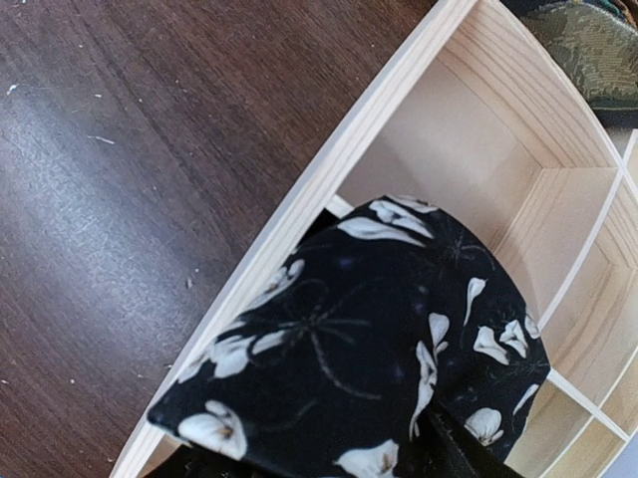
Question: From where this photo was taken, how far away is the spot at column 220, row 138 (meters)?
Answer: The camera is 0.121 meters from the spot at column 220, row 138.

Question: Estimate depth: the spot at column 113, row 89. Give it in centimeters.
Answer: Maybe 11.1 centimeters.

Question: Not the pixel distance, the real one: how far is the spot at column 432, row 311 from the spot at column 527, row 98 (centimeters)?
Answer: I'd say 9.9 centimeters.

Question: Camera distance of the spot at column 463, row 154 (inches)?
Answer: 5.3 inches or so.

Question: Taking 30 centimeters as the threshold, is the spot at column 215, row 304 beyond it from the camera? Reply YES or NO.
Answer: NO

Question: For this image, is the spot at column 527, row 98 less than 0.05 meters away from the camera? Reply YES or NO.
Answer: NO

